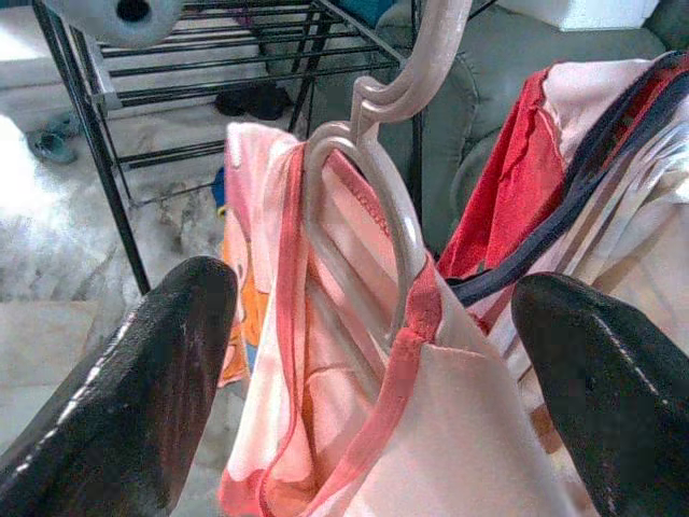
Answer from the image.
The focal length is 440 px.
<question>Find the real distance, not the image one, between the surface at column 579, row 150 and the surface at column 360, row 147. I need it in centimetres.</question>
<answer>24.9 cm</answer>
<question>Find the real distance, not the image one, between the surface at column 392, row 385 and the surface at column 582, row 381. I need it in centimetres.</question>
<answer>6.2 cm</answer>
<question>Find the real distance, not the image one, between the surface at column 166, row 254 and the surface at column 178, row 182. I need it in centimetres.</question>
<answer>23.3 cm</answer>
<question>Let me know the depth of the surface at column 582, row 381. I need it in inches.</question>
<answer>3.1 in</answer>
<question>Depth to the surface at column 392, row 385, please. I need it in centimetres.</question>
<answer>13.0 cm</answer>
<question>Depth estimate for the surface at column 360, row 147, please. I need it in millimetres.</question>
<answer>141 mm</answer>
